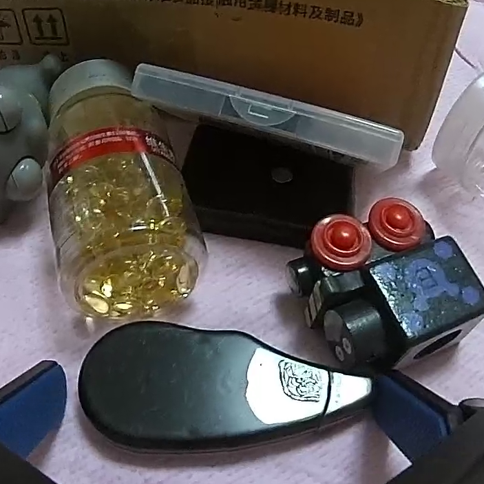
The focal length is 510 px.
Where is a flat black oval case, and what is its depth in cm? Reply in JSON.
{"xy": [218, 393], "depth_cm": 13.8}
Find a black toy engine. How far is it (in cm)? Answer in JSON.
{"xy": [383, 290], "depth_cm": 14.3}
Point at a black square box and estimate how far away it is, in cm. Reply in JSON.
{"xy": [273, 186], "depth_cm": 18.8}
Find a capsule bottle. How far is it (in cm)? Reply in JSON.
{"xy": [118, 207], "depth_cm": 14.4}
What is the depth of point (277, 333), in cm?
16.3
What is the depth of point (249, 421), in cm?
13.4
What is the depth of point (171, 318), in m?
0.165
